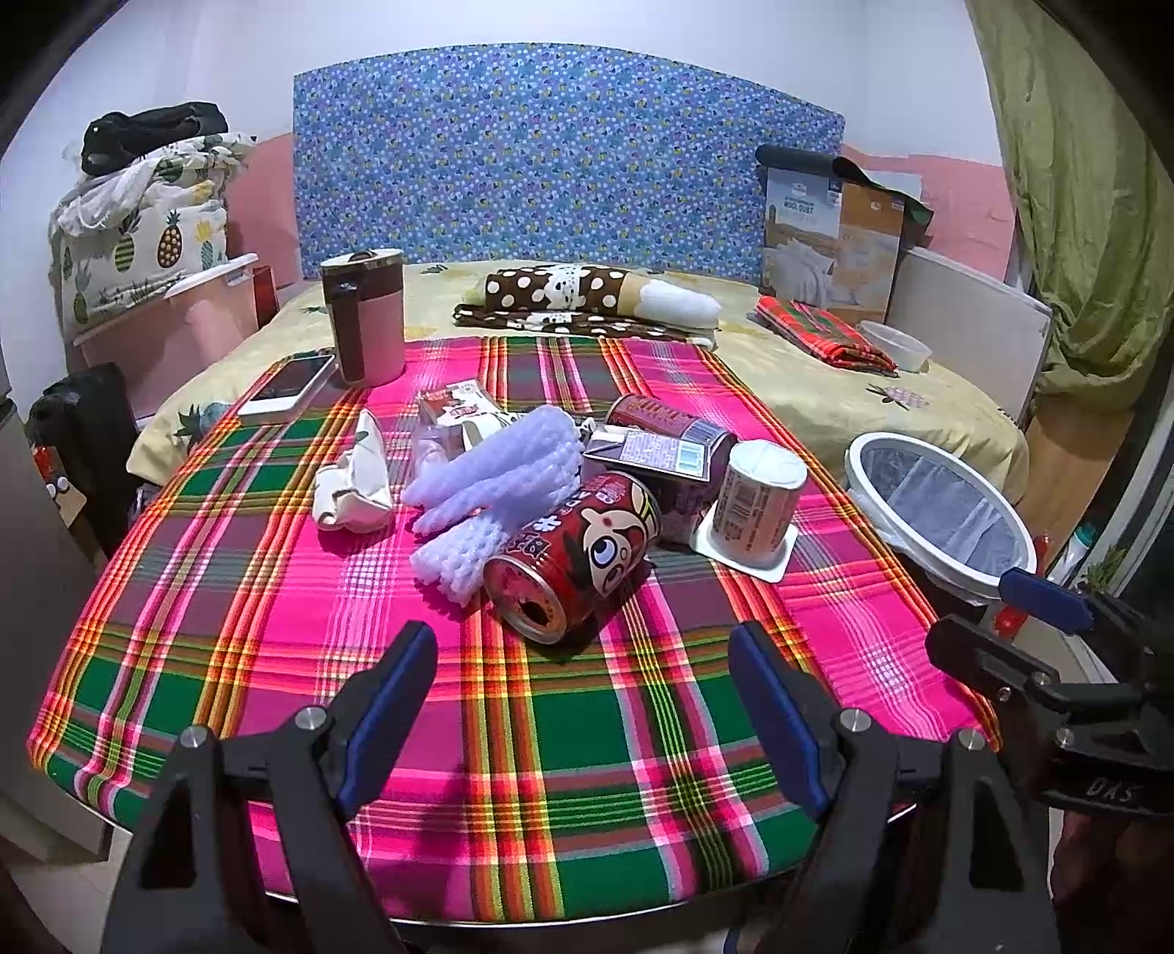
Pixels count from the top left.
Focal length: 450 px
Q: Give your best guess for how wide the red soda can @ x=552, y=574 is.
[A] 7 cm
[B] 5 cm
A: [B]
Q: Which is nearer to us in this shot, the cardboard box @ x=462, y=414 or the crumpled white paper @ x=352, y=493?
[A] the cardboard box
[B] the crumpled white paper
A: [B]
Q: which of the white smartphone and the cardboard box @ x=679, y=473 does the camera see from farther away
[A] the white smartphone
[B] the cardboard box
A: [A]
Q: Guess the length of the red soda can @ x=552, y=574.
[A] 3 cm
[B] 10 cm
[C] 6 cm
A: [B]
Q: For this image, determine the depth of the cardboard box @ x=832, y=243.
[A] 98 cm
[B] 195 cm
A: [A]
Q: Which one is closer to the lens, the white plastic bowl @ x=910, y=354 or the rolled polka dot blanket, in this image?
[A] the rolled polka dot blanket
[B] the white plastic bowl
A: [A]
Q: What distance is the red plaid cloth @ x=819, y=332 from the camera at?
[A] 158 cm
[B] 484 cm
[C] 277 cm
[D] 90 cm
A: [D]
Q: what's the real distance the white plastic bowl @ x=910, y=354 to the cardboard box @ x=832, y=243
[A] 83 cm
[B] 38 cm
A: [B]
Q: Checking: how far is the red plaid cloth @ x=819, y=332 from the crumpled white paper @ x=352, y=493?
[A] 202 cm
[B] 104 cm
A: [B]
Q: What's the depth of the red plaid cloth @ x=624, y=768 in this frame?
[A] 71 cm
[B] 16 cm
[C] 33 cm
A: [B]
